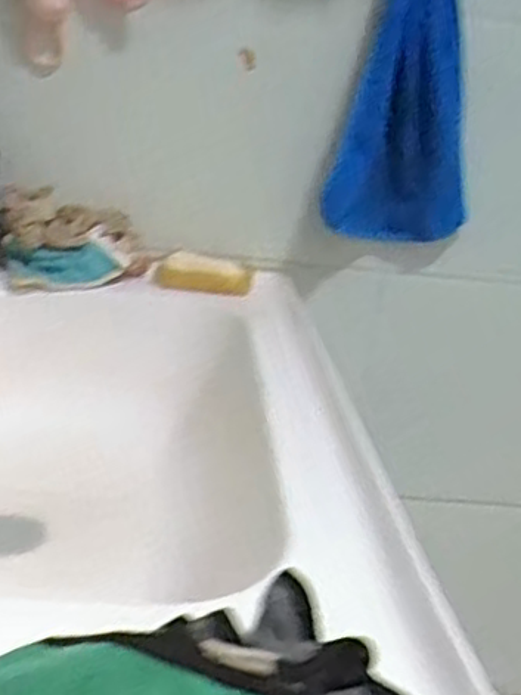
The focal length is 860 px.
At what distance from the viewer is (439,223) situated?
3.174ft

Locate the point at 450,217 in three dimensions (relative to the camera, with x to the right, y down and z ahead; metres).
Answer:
(0.213, -0.146, 0.963)

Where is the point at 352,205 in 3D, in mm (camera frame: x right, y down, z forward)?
(102, -157, 952)

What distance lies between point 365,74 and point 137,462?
19.62 inches

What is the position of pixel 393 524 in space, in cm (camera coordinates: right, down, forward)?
(6.7, 8.9, 43.1)

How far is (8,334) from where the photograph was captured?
2.743 feet

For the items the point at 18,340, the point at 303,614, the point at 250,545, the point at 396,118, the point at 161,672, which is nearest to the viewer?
the point at 161,672

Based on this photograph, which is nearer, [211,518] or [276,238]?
[211,518]

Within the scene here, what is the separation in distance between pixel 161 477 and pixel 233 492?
87 mm

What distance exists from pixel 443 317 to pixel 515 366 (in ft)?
0.50

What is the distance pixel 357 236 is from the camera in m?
0.97

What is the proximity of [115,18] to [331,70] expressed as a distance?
23.9cm

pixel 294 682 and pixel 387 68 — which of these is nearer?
pixel 294 682

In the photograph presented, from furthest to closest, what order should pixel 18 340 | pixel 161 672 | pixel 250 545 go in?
pixel 18 340, pixel 250 545, pixel 161 672

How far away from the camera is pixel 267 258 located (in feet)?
3.26

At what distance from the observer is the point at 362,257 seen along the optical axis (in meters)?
0.99

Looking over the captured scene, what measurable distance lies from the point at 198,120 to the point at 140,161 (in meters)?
0.09

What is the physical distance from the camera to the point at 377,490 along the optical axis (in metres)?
0.46

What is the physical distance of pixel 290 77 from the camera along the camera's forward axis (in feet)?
3.02

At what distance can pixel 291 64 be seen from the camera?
2.995 ft

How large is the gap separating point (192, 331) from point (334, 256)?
21.8 centimetres

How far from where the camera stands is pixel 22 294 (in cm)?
86.0

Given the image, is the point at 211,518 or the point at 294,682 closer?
the point at 294,682
